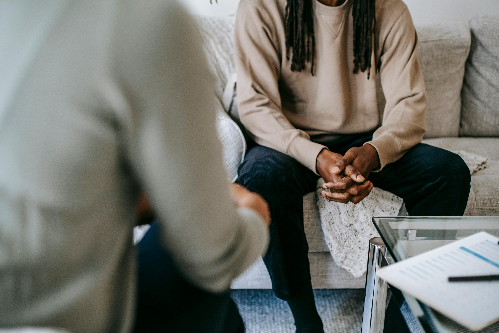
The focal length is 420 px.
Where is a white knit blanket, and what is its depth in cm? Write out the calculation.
Location: (358, 222)
Endpoints: (326, 243), (477, 155)
Size in pixels = sqrt((477 - 326)**2 + (243 - 155)**2) = 175 px
Physical size ~ 47.4 cm
Distance = focal length * physical size / size in pixels = 420 * 47.4 / 175 = 113.8 cm
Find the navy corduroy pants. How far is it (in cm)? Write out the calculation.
Location: (294, 181)
Endpoints: (272, 215), (467, 167)
Size in pixels = sqrt((467 - 272)**2 + (215 - 167)**2) = 201 px
Physical size ~ 53.3 cm
Distance = focal length * physical size / size in pixels = 420 * 53.3 / 201 = 111.4 cm
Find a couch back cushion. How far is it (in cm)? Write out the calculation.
Location: (441, 75)
Endpoints: (436, 137), (445, 23)
Size in pixels = sqrt((445 - 436)**2 + (137 - 23)**2) = 114 px
Physical size ~ 42.0 cm
Distance = focal length * physical size / size in pixels = 420 * 42.0 / 114 = 154.7 cm
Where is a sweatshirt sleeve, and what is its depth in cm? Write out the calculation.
Location: (400, 92)
Endpoints: (394, 161), (406, 7)
Size in pixels = sqrt((406 - 394)**2 + (161 - 7)**2) = 154 px
Physical size ~ 47.3 cm
Distance = focal length * physical size / size in pixels = 420 * 47.3 / 154 = 129.0 cm
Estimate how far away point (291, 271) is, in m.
1.058
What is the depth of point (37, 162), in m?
0.498
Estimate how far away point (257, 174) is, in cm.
108.6
